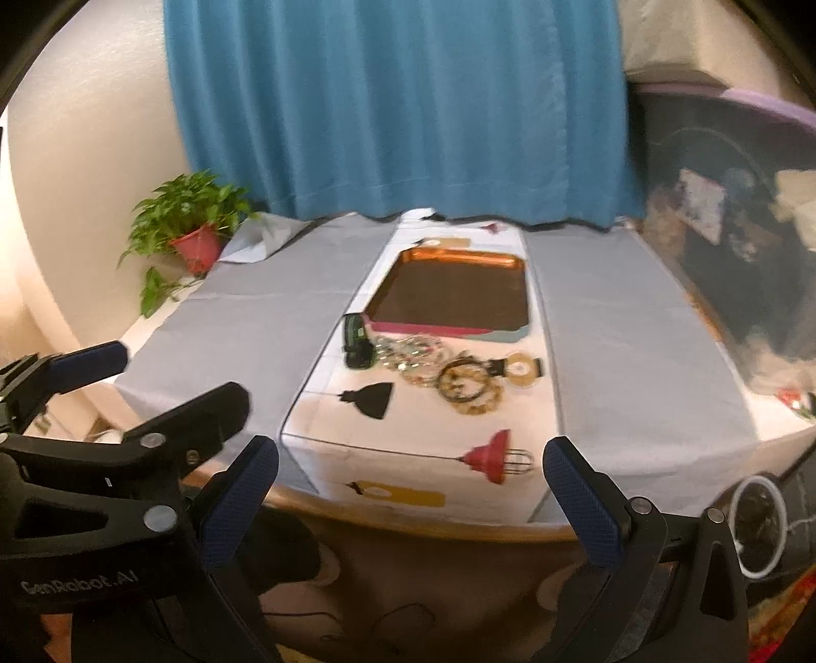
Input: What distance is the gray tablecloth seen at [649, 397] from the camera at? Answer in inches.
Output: about 12.3 in
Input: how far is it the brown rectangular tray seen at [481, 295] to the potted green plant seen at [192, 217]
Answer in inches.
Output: about 29.6 in
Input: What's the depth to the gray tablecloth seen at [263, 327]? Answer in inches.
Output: about 20.5 in
